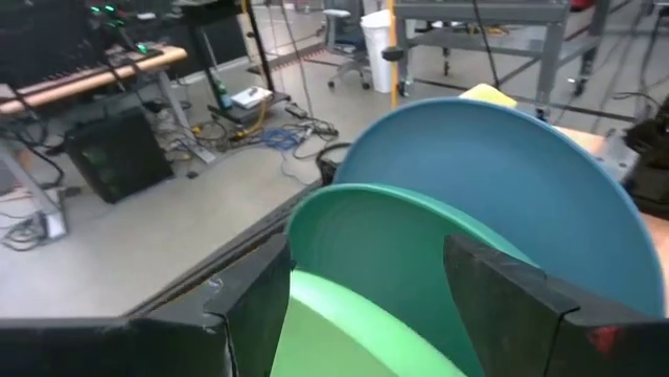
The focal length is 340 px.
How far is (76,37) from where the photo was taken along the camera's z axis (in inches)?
70.65

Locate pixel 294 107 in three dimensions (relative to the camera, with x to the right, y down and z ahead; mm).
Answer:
(-371, -725, 2912)

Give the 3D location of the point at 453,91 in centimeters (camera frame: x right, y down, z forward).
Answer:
(94.9, -82.0, 276.5)

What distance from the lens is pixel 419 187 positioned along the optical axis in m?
0.26

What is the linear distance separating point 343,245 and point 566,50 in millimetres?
2393

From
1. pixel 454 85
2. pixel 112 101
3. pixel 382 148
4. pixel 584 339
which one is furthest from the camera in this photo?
pixel 454 85

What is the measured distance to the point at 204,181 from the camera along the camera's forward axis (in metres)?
2.25

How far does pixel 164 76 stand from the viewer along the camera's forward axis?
2.26 m

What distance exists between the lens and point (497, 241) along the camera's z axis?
0.15 metres

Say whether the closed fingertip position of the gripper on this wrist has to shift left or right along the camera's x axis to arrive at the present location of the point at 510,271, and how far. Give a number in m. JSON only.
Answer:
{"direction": "right", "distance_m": 0.029}

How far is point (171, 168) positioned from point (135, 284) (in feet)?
3.36

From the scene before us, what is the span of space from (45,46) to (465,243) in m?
2.35

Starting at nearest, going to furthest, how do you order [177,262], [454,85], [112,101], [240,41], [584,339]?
1. [584,339]
2. [177,262]
3. [112,101]
4. [454,85]
5. [240,41]

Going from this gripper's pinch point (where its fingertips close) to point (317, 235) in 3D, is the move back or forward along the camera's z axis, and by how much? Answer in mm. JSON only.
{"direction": "forward", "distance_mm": 124}

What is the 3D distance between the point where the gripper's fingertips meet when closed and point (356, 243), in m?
0.11

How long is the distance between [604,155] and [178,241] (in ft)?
6.00

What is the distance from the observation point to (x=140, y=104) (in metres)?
2.19

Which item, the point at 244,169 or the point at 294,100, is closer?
the point at 244,169

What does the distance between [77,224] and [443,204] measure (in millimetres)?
2533

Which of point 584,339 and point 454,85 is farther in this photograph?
point 454,85

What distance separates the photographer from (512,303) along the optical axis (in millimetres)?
72

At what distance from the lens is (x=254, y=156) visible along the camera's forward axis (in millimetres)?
2409

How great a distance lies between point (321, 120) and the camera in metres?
2.72

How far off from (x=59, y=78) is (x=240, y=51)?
244.2 cm

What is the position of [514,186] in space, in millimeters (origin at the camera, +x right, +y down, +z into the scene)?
(114, -3, 217)

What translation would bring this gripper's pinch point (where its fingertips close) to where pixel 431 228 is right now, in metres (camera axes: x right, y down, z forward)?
(0.041, 0.001, 0.074)

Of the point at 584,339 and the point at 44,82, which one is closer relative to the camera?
the point at 584,339
